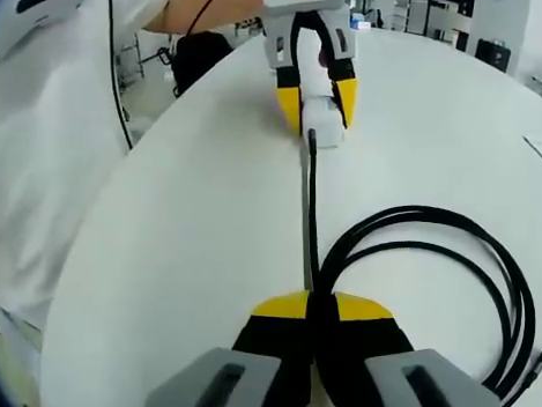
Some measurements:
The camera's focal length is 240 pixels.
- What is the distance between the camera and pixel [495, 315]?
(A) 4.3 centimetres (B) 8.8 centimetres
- (B) 8.8 centimetres
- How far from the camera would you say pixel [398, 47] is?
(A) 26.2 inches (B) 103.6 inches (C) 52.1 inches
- (A) 26.2 inches
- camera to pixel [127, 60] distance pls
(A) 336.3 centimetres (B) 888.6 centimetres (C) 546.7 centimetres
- (A) 336.3 centimetres
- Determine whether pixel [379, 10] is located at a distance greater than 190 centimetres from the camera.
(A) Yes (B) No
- (A) Yes
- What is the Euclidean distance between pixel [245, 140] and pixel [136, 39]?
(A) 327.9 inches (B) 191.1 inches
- (B) 191.1 inches
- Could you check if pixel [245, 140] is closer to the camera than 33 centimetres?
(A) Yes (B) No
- (A) Yes
